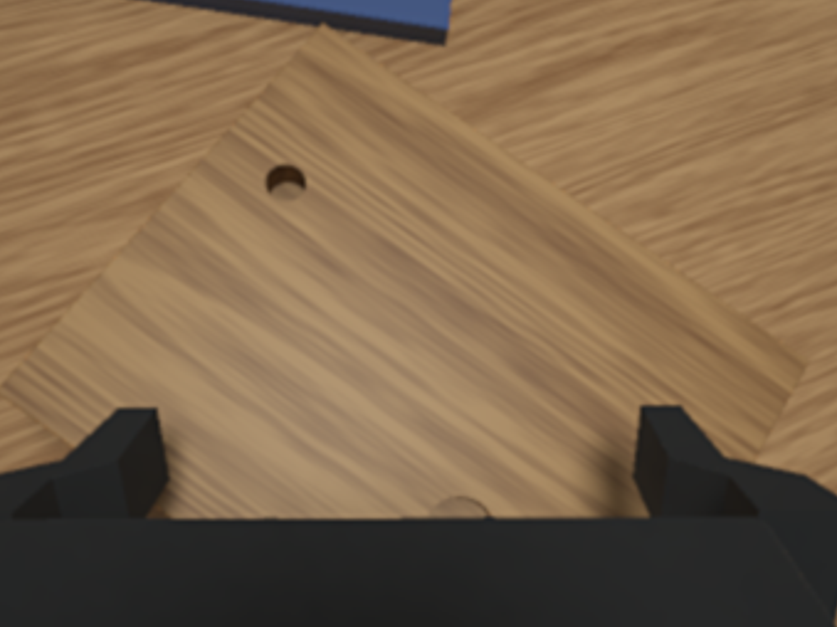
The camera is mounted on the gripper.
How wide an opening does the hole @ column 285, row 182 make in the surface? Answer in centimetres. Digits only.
1.1

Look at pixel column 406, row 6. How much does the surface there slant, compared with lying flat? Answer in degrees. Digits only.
0

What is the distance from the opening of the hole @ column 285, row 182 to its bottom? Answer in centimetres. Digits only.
1.1

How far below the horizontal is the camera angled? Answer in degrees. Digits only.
73

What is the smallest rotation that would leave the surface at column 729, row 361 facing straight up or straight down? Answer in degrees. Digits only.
0

